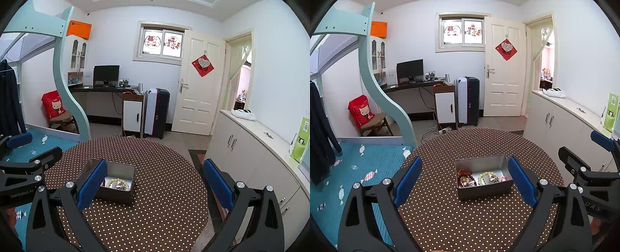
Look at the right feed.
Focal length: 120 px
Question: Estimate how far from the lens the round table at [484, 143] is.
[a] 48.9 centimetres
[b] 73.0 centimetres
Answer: [a] 48.9 centimetres

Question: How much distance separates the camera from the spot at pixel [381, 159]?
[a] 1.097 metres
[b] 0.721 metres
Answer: [b] 0.721 metres

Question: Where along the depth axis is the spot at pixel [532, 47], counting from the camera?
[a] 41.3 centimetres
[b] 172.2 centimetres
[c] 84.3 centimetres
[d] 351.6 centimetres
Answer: [b] 172.2 centimetres

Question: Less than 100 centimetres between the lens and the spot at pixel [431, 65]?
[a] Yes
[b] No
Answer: [b] No

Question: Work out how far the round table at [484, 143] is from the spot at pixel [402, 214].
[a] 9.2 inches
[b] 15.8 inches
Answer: [b] 15.8 inches

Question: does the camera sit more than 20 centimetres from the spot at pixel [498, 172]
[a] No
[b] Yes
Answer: [b] Yes

